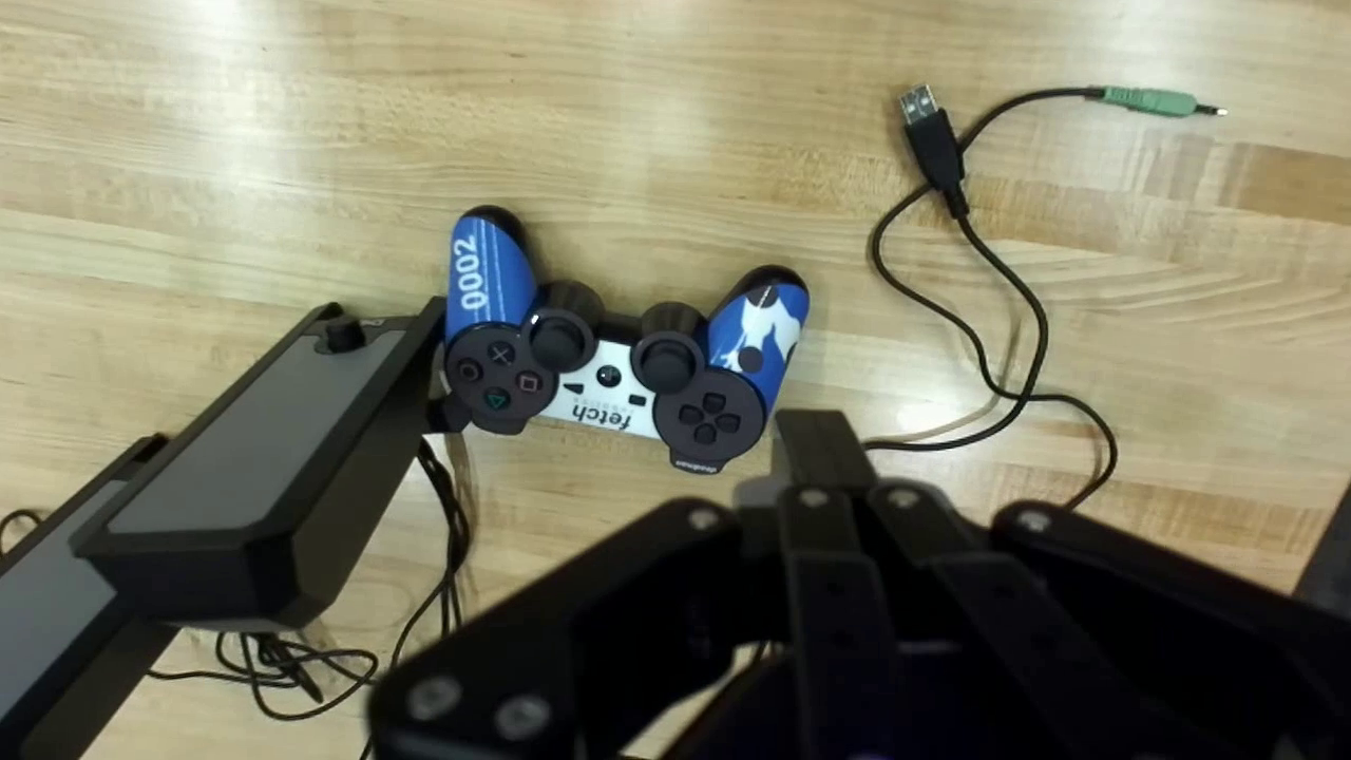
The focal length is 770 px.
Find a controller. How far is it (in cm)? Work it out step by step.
Position in the image: (668, 376)
Edge pixels: (446, 313), (783, 374)
Apparent size = sqrt((783 - 446)^2 + (374 - 313)^2) = 342 px
Real size ≈ 14.0 cm
Distance = focal length * real size / apparent size = 770 * 14.0 / 342 = 31.5 cm
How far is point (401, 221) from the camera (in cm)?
34.3
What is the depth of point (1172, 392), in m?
0.354
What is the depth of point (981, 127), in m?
0.310
